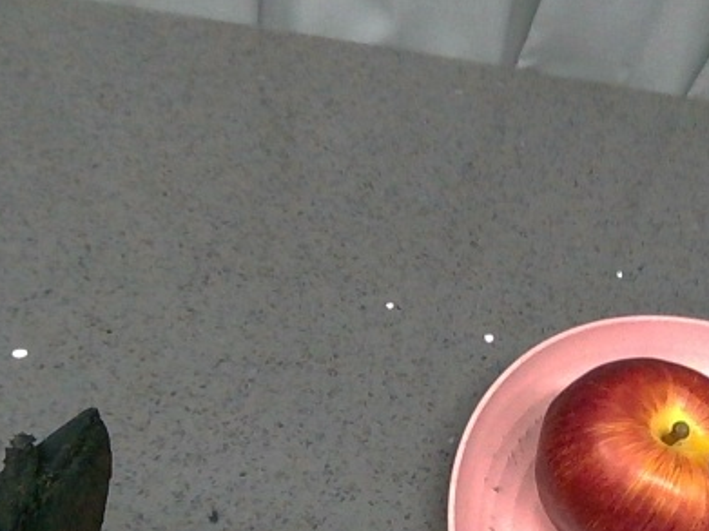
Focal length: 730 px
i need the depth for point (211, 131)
roughly 0.478 meters

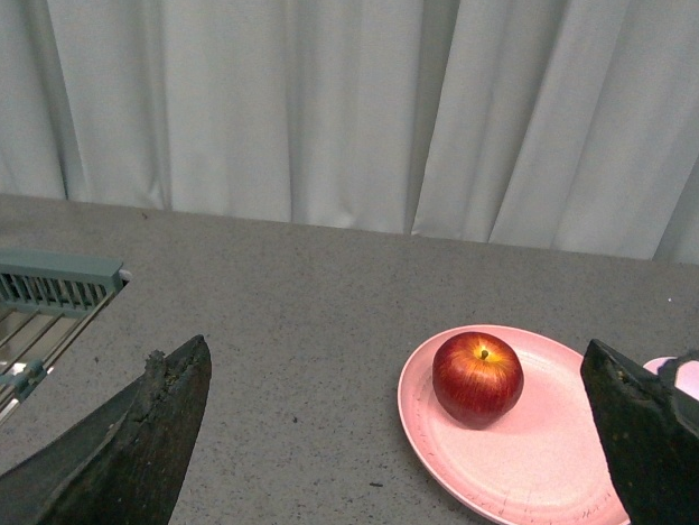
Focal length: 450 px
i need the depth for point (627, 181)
roughly 0.645 meters

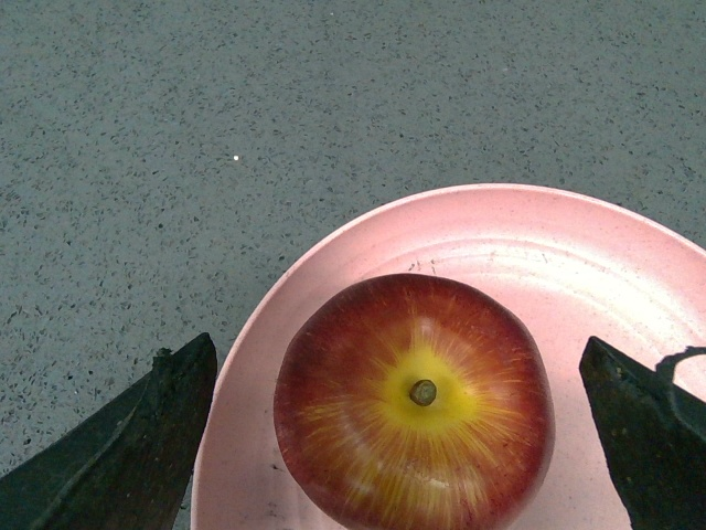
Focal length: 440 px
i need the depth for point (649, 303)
roughly 0.179 meters

